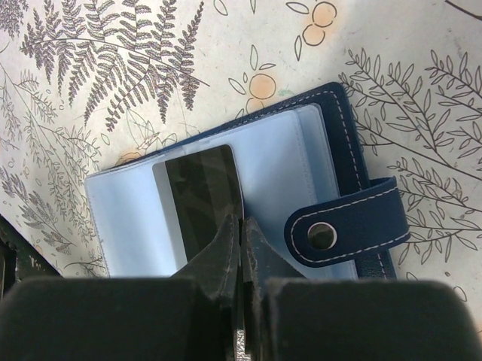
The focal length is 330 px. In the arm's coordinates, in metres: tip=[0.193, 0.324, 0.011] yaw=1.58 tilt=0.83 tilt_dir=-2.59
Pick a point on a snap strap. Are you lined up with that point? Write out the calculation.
Snap strap: pixel (340, 229)
Going straight down, the gripper lands at: (251, 219)
Gap right in the picture ≈ 0.047 m
Gap up in the picture ≈ 0.009 m, ignoring height (the point only appears below the landing spot because of the viewpoint)
Picture right, in the arm's axes = (cos(yaw), sin(yaw)) = (cos(1.58), sin(1.58)) = (-0.009, 1.000)
Picture up, in the arm's axes = (-sin(yaw), cos(yaw)) = (-1.000, -0.009)
Move = gap right × picture right + gap up × picture up = 0.047 × (-0.009, 1.000) + 0.009 × (-1.000, -0.009) = (-0.009, 0.047) m
Target = tip + move = (0.193, 0.324) + (-0.009, 0.047) = (0.184, 0.371) m
Length of the move = √((-0.009)² + 0.047²) = 0.048 m
Lined up (within 0.02 m)? 0.048 ≥ 0.02, so no
